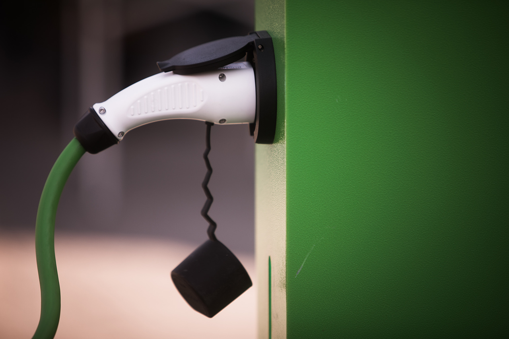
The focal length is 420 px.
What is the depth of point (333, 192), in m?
0.377
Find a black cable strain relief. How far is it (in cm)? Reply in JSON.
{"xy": [94, 132], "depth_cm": 39.5}
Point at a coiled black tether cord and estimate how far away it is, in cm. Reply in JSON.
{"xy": [205, 188], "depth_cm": 45.8}
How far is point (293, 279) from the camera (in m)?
0.376
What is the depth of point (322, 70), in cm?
37.2
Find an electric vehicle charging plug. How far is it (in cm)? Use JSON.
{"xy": [194, 93], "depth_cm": 39.6}
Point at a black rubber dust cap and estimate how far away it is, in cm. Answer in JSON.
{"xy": [210, 278], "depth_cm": 43.1}
